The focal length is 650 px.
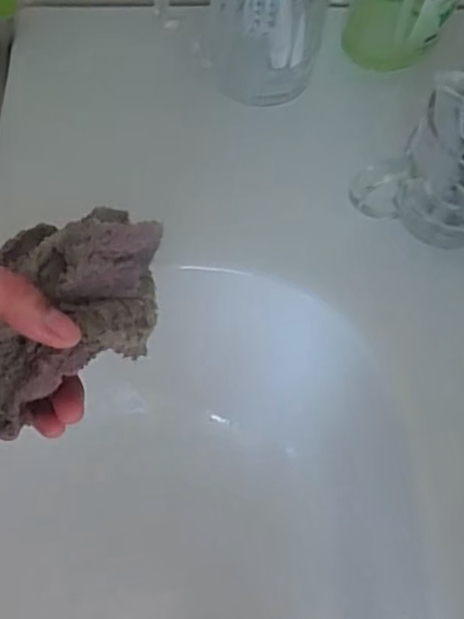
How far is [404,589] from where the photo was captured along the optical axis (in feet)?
1.47

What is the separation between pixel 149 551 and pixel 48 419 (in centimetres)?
21.0

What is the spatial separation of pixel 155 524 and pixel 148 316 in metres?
0.23

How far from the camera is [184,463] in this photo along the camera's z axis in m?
0.47

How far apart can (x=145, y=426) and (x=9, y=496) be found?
0.11m

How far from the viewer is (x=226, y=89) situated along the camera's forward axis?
1.533 feet

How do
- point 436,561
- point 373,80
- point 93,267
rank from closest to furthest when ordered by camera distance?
1. point 93,267
2. point 436,561
3. point 373,80

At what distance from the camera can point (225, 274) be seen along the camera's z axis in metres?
0.43

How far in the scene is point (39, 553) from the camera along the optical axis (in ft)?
1.53

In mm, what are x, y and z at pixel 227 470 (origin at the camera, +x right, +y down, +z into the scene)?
(-4, 113, 468)

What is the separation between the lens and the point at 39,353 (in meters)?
0.27

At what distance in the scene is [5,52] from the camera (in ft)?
1.64

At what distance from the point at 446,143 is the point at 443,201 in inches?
1.38

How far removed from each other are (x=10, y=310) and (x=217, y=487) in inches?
10.28

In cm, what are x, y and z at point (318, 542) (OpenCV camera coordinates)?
(5.9, 16.0, 46.5)

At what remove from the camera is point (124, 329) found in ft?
0.93

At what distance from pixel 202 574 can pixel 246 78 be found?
35.6 centimetres

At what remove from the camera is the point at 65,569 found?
1.536ft

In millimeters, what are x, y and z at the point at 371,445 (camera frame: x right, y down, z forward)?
(94, 92, 457)

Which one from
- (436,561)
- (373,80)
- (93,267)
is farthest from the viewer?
(373,80)

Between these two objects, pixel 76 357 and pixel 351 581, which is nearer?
pixel 76 357

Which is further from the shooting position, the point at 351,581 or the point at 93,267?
the point at 351,581
